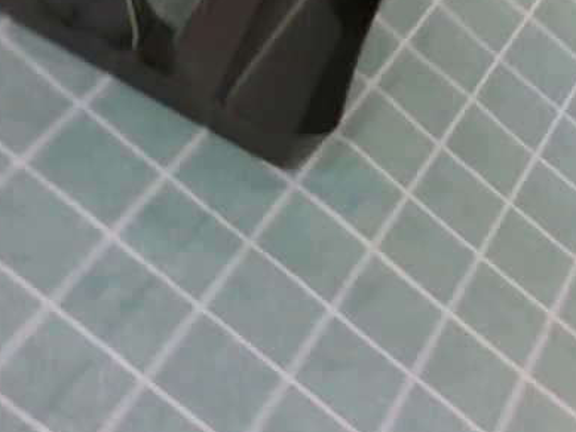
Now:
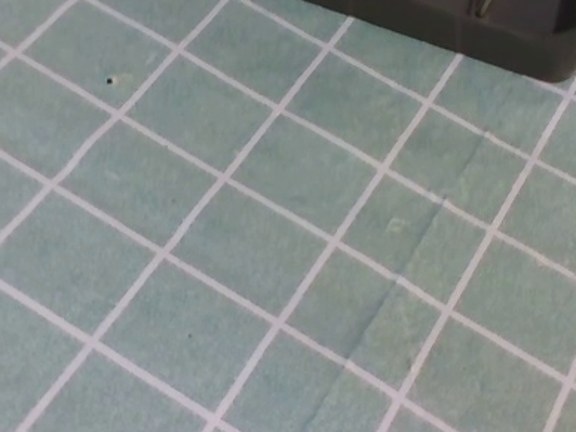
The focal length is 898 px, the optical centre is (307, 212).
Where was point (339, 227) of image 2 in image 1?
[56, 290]
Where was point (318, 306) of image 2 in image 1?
[22, 367]
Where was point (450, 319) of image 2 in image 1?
[147, 390]
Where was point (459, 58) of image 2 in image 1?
[204, 133]
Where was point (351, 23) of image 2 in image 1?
[107, 81]
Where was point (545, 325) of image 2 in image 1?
[228, 401]
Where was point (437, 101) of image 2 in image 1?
[175, 174]
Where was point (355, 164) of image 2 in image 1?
[85, 227]
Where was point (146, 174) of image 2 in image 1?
out of view
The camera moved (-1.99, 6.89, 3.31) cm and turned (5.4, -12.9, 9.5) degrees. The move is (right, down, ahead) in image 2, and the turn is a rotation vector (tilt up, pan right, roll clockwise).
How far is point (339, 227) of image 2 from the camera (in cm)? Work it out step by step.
Same point in image 1: (56, 290)
Lens distortion: small
Corrected for the turn = (56, 290) rotated by (-5.4, 12.9, -9.5) degrees = (284, 395)
Shift in y = 395 − 227 = 168 px
Pixels from centre = 395 − 212 = 183 px
Depth = (focal length × move down − pixels from centre × move ahead) ÷ shift = (898 × 6.89 − 183 × 3.31) ÷ 168 = (6187.22 − 605.73) ÷ 168 = 5581.49 ÷ 168 = 33.2 cm
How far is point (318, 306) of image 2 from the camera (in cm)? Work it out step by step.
Same point in image 1: (22, 367)
Lens distortion: small
Corrected for the turn = (22, 367) rotated by (-5.4, 12.9, -9.5) degrees = (264, 475)
Shift in y = 475 − 306 = 169 px
Pixels from centre = 475 − 212 = 263 px
Depth = (focal length × move down − pixels from centre × move ahead) ÷ shift = (898 × 6.89 − 263 × 3.31) ÷ 169 = (6187.22 − 870.53) ÷ 169 = 5316.69 ÷ 169 = 31.5 cm
